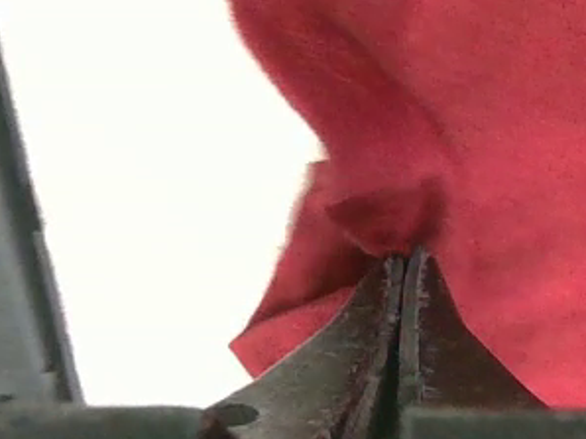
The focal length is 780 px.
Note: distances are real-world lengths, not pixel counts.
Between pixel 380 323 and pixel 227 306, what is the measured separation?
0.268 feet

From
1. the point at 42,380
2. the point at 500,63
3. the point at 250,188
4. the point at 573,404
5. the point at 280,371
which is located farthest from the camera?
the point at 42,380

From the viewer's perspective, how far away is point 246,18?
0.13m

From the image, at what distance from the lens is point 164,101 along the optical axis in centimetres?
15.0

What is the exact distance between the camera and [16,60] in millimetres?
149

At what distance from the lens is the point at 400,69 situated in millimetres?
139

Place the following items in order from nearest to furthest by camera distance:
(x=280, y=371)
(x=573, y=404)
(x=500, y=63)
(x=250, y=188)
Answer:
(x=280, y=371) < (x=500, y=63) < (x=250, y=188) < (x=573, y=404)

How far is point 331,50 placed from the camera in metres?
0.14

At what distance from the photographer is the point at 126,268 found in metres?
0.18

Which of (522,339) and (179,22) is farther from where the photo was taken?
(522,339)

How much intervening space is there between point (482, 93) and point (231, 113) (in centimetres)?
4.8

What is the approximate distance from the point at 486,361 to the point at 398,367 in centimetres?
1.1

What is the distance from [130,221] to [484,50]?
8.2cm

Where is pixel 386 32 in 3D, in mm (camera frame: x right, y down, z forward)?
(16, -33, 134)

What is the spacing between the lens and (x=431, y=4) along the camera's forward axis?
129 millimetres

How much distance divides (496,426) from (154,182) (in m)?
0.14

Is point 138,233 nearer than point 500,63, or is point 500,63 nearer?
point 500,63

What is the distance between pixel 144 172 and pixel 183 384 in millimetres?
66

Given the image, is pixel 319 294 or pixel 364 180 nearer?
pixel 364 180

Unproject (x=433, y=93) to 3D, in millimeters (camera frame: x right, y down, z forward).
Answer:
(26, -23, 140)

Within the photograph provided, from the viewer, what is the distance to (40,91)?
0.15m

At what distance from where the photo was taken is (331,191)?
15.2cm

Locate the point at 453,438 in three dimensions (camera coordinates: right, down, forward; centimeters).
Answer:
(0.7, 0.9, 3.3)
